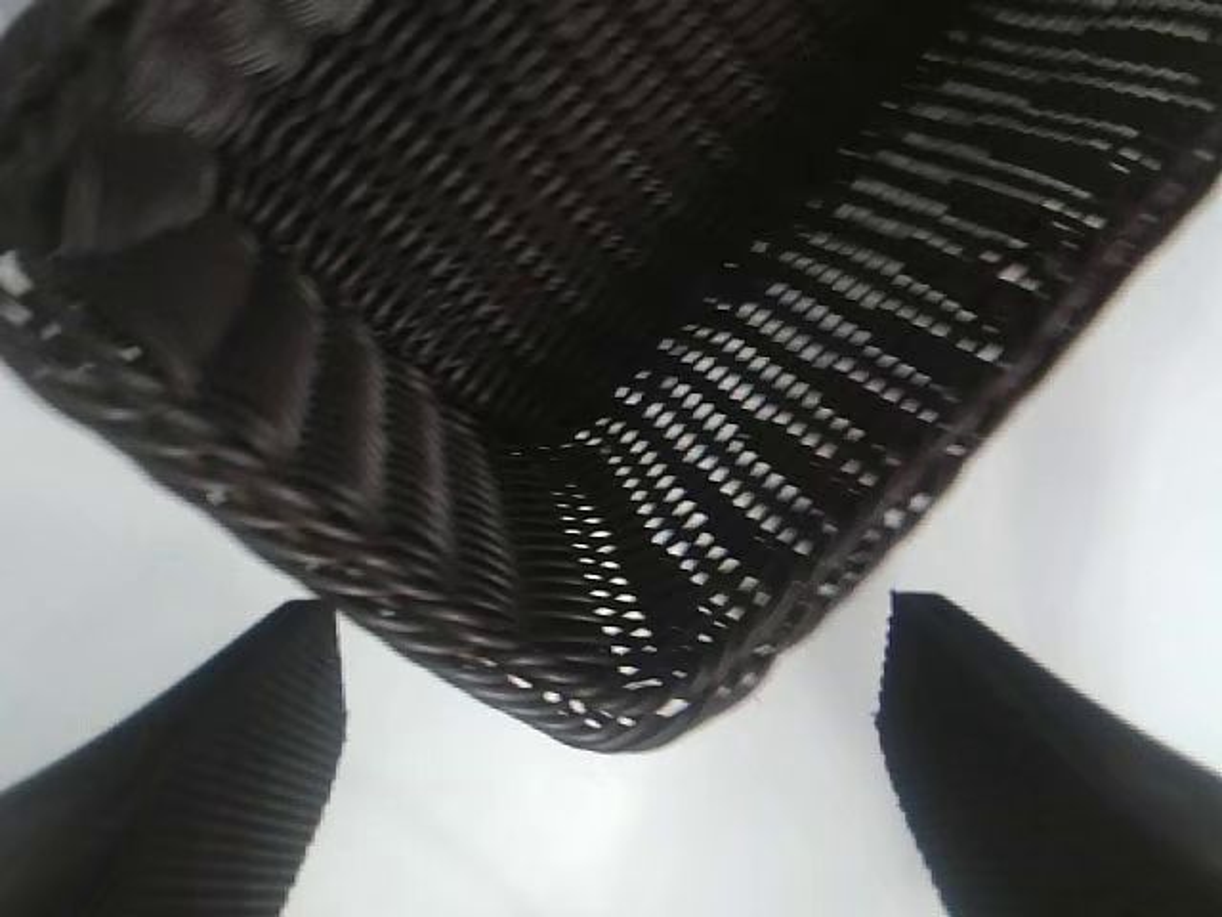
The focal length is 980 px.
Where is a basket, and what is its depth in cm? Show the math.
Pixel: (480, 652)
Edges: (18, 376), (1043, 376)
Size in pixels = 1043 − 18 = 1025 px
True size ≈ 21.1 cm
Distance from the camera = focal length × true size ÷ size in pixels = 980 × 21.1 ÷ 1025 = 20.2 cm
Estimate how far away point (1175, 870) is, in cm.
6.8
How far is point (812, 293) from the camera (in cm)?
28.4
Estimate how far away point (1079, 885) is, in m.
0.081
